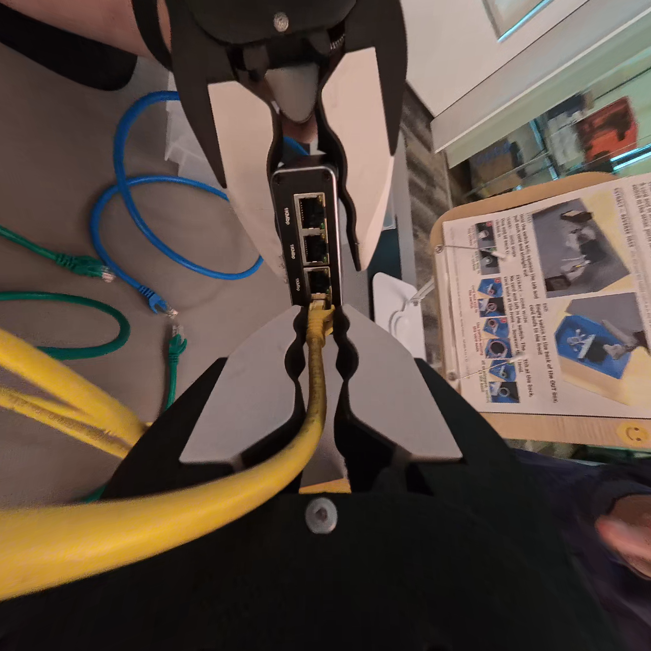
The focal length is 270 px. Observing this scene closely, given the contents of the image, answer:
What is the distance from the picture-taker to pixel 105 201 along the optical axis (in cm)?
25.6

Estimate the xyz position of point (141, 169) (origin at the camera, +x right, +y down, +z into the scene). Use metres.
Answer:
(-0.194, -0.164, 0.287)

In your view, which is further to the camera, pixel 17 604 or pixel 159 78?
pixel 159 78

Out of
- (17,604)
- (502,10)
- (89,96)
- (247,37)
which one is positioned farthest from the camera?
(502,10)

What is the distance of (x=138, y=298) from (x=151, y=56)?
203 mm

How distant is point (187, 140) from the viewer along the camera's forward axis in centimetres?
25.9

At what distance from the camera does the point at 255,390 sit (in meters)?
0.082

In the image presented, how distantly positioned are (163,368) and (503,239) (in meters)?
0.461

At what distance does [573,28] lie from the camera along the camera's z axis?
2.173 meters

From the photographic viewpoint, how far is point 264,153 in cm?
12.7

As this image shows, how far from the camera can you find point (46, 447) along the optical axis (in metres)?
0.209

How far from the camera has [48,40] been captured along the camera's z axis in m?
0.241

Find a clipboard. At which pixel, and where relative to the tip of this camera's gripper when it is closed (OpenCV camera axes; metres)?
(546, 299), offset (0.286, -0.027, 0.207)

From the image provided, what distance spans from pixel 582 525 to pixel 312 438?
53.2 cm

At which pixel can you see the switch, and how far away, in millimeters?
[306,239], 129 millimeters

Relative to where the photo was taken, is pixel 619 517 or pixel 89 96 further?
pixel 89 96

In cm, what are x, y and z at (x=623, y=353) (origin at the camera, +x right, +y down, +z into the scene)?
(33.7, 3.1, 30.8)

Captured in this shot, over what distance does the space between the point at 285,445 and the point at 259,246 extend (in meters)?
0.107

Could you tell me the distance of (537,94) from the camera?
2551 millimetres
